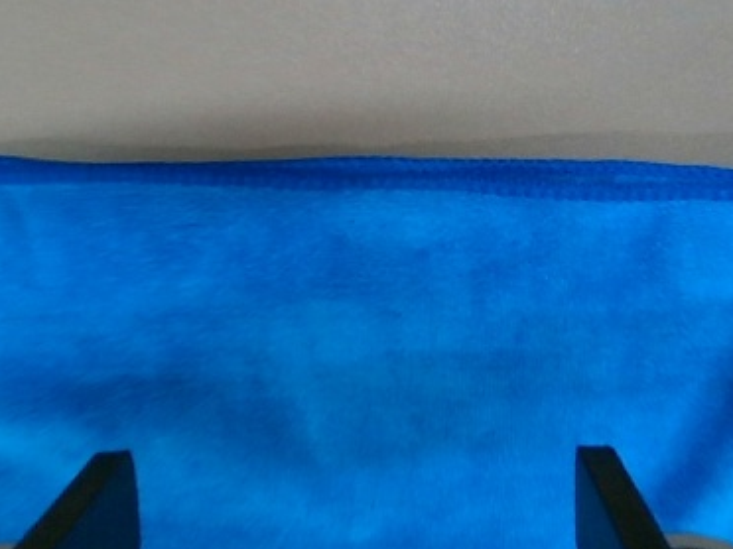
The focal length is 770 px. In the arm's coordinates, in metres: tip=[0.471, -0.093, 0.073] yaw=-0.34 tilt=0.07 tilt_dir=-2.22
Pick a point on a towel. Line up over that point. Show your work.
Towel: at (351, 361)
Where the gripper would land: (375, 334)
Gap right in the image ≈ -0.007 m
Gap up in the image ≈ -0.009 m
Image right, in the arm's axes = (cos(yaw), sin(yaw)) = (cos(-0.34), sin(-0.34)) = (0.943, -0.333)
Image up, in the arm's axes = (-sin(yaw), cos(yaw)) = (0.333, 0.943)
Move = gap right × image right + gap up × image up = -0.007 × (0.943, -0.333) + (-0.009) × (0.333, 0.943) = (-0.010, -0.006) m
New position = tip + move = (0.471, -0.093) + (-0.010, -0.006) = (0.461, -0.099) m
Distance to move = √((-0.010)² + (-0.006)²) = 0.012 m
Lined up already (within 0.02 m)? 0.012 < 0.02, so yes
